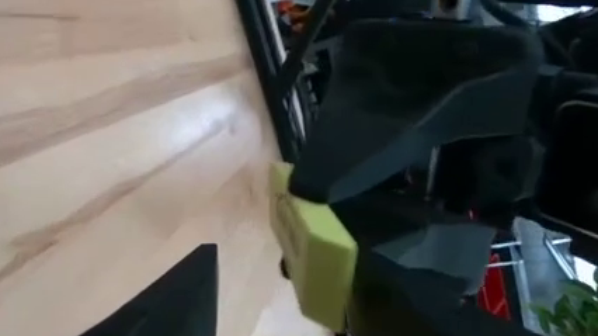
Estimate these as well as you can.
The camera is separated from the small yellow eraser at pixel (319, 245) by 9.3 centimetres.
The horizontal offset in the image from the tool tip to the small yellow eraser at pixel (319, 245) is 0.7 centimetres right.
